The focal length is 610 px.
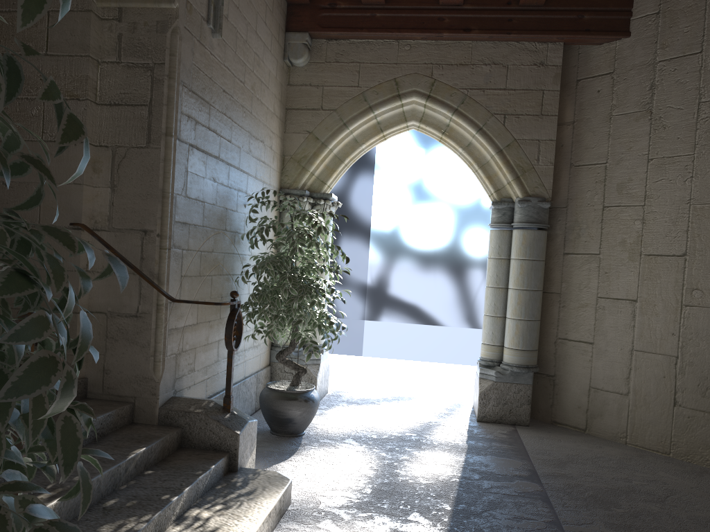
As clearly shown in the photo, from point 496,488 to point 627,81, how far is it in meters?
3.09

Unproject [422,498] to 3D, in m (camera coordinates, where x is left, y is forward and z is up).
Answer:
(-0.34, 3.09, -1.03)

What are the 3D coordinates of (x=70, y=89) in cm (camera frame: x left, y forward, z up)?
(135, 292, 98)

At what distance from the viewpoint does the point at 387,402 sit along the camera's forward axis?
5.30 metres

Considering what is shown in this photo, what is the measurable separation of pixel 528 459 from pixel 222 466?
200cm

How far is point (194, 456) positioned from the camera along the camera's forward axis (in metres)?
2.88

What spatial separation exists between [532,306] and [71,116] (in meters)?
4.36

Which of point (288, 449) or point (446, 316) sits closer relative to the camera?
point (288, 449)

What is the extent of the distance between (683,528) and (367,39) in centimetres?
393

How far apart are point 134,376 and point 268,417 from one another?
1182 millimetres

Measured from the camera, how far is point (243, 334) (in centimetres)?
428

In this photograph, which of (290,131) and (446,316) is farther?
(446,316)

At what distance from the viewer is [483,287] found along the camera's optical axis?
6.62m

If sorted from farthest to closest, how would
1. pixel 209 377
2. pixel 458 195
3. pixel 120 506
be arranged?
pixel 458 195, pixel 209 377, pixel 120 506

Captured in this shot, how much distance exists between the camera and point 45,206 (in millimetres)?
2956

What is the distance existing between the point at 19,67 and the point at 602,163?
4.51 m

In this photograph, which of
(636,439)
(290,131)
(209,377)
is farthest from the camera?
(290,131)

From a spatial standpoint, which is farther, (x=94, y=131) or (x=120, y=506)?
(x=94, y=131)

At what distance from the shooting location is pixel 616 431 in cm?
446

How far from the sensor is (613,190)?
14.8ft

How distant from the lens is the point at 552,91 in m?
4.66

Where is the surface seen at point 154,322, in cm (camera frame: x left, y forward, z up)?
(98, 300, -14)

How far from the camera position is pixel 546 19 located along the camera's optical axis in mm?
4526
